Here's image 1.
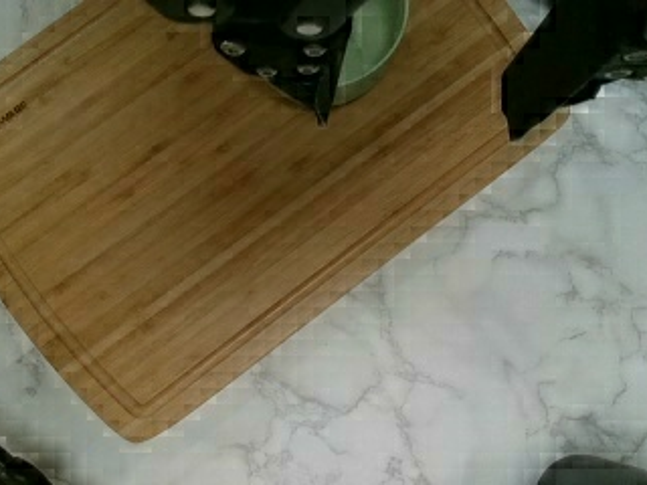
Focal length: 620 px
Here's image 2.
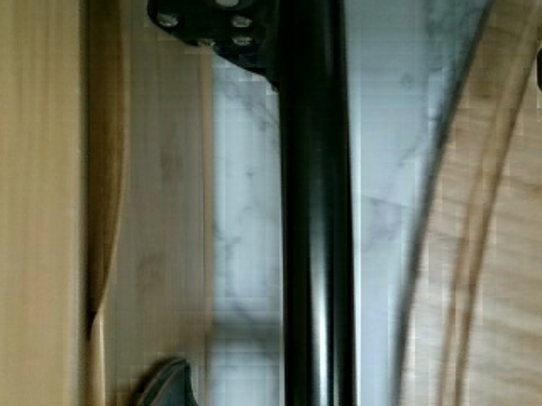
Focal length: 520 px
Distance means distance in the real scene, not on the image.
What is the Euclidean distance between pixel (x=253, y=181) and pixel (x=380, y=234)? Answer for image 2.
6.3 centimeters.
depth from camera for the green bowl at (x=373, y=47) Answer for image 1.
45.9 centimeters.
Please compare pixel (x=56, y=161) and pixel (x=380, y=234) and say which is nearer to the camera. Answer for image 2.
Pixel (x=56, y=161).
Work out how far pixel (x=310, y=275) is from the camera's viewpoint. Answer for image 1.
44.7 centimeters.
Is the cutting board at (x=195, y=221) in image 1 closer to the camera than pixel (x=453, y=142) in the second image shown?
No.
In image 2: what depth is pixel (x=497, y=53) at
21.2 centimeters.
